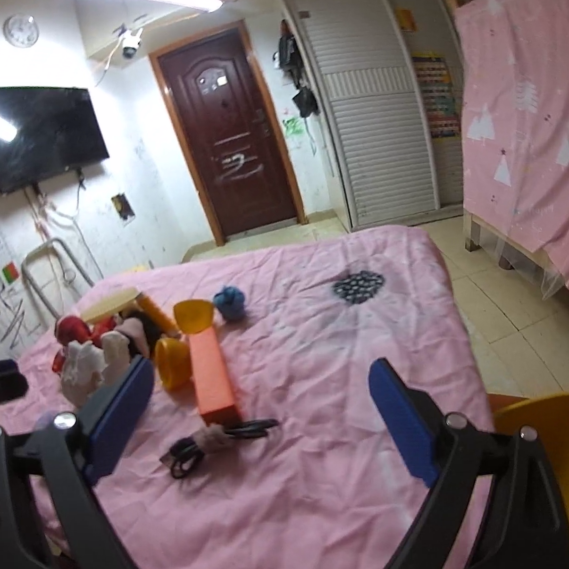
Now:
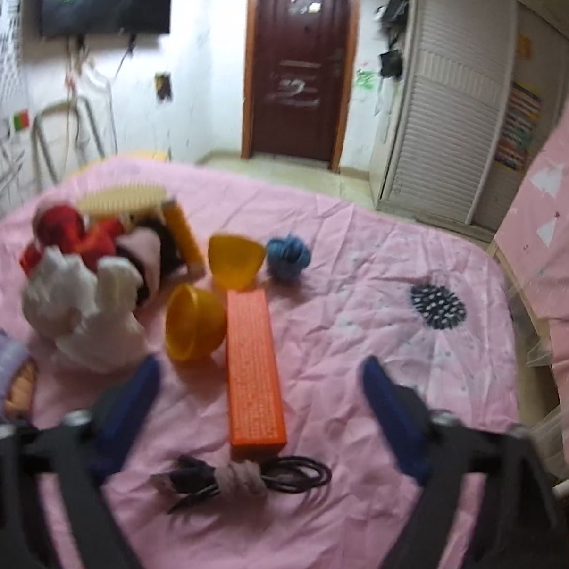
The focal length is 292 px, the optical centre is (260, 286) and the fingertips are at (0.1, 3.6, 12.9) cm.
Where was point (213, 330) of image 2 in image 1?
[182, 361]
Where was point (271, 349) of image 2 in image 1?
[222, 358]
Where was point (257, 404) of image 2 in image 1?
[213, 389]
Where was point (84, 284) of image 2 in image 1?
[97, 355]
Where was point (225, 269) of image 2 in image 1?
[188, 325]
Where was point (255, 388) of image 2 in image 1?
[211, 381]
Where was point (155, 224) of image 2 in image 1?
[136, 314]
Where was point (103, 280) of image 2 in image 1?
[106, 346]
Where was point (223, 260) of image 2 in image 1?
[186, 320]
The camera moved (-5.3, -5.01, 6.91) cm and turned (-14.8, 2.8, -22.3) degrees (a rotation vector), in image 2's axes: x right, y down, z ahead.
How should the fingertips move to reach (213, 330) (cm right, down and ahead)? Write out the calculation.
In image 1: (182, 361)
Lens distortion: small
Corrected for the turn = (182, 361) rotated by (14.8, -2.8, 22.3) degrees = (160, 249)
Parallax in y = 249 - 330 = -81 px
Pixels from centre = 249 - 286 = -37 px
Depth = (focal length · move down - pixels from centre · move ahead) / parallax = (292 · (-5.01) - (-37) · 6.91) / (-81) = (-1462.92 - (-255.67)) / (-81) = -1207.25 / (-81) = 14.9 cm
Right of the camera = (x - centre x) · depth / focal length = (213 - 260) · 14.9 / 292 = -2.4 cm
Down from the camera = (y - centre y) · depth / focal length = (330 - 286) · 14.9 / 292 = 2.2 cm
From the fingertips = (right, down, depth) - fingertips = (-2.4, 2.2, 14.9) - (0.1, 3.6, 12.9) = (-2.5, -1.4, 2.0) cm
If I closed now, would that point be between the fingertips? no
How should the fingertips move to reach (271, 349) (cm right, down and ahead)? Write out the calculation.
In image 1: (222, 358)
Lens distortion: small
Corrected for the turn = (222, 358) rotated by (14.8, -2.8, 22.3) degrees = (199, 261)
Parallax in y = 261 - 349 = -88 px
Pixels from centre = 261 - 286 = -25 px
Depth = (focal length · move down - pixels from centre · move ahead) / parallax = (292 · (-5.01) - (-25) · 6.91) / (-88) = (-1462.92 - (-172.75)) / (-88) = -1290.17 / (-88) = 14.7 cm
Right of the camera = (x - centre x) · depth / focal length = (271 - 260) · 14.7 / 292 = 0.6 cm
Down from the camera = (y - centre y) · depth / focal length = (349 - 286) · 14.7 / 292 = 3.2 cm
From the fingertips = (right, down, depth) - fingertips = (0.6, 3.2, 14.7) - (0.1, 3.6, 12.9) = (0.5, -0.4, 1.8) cm
If I closed now, would that point be between the fingertips? no
